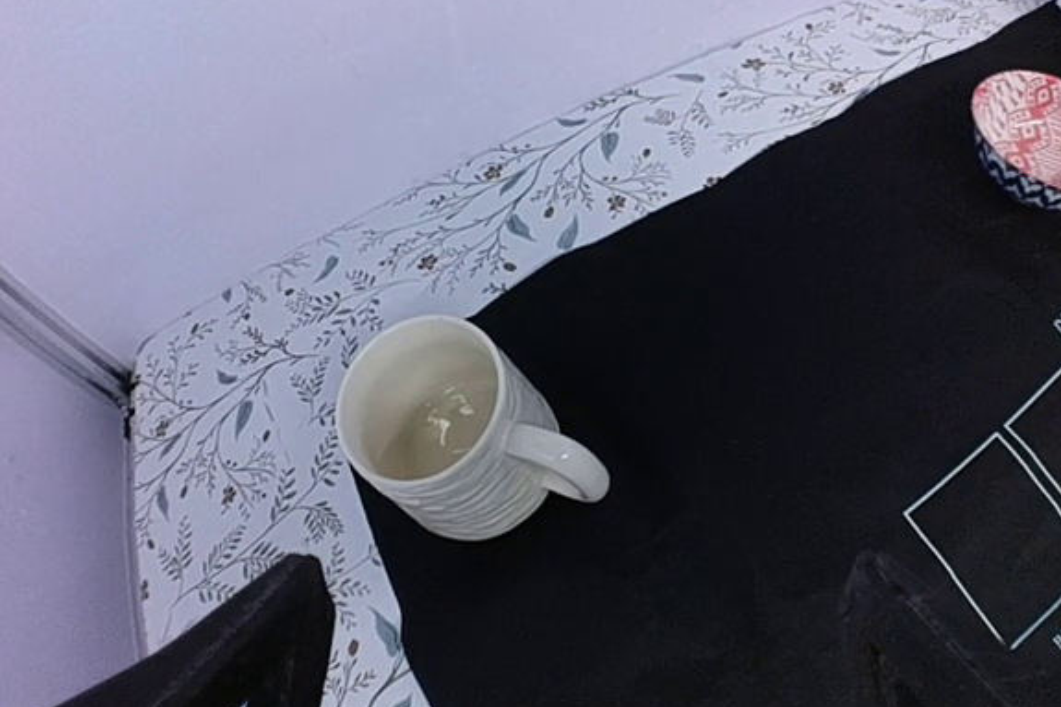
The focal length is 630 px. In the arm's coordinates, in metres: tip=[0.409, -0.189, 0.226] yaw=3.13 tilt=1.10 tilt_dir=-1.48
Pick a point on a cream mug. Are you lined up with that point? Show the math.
Cream mug: at (445, 427)
Going straight down, the gripper lands at: (678, 652)
Error right in the picture ≈ -0.121 m
Error up in the picture ≈ 0.125 m
Picture right, in the arm's axes = (cos(yaw), sin(yaw)) = (cos(3.13), sin(3.13)) = (-1.000, 0.012)
Picture up, in the arm's axes = (-sin(yaw), cos(yaw)) = (-0.012, -1.000)
Move = error right * picture right + error up * picture up = -0.121 * (-1.000, 0.012) + 0.125 * (-0.012, -1.000) = (0.119, -0.126) m
Goal = tip + move = (0.409, -0.189) + (0.119, -0.126) = (0.528, -0.315) m
Length of the move = sqrt(0.119^2 + (-0.126)^2) = 0.173 m
Lined up (within 0.02 m)? 0.173 >= 0.02, so no
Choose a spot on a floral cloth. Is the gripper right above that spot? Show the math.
Floral cloth: at (240, 477)
Going straight down, the gripper lands at: (678, 652)
Error right in the picture ≈ -0.289 m
Error up in the picture ≈ 0.102 m
Picture right, in the arm's axes = (cos(yaw), sin(yaw)) = (cos(3.13), sin(3.13)) = (-1.000, 0.012)
Picture up, in the arm's axes = (-sin(yaw), cos(yaw)) = (-0.012, -1.000)
Move = error right * picture right + error up * picture up = -0.289 * (-1.000, 0.012) + 0.102 * (-0.012, -1.000) = (0.288, -0.105) m
Goal = tip + move = (0.409, -0.189) + (0.288, -0.105) = (0.697, -0.294) m
Length of the move = sqrt(0.288^2 + (-0.105)^2) = 0.307 m
Lined up (within 0.02 m)? 0.307 >= 0.02, so no
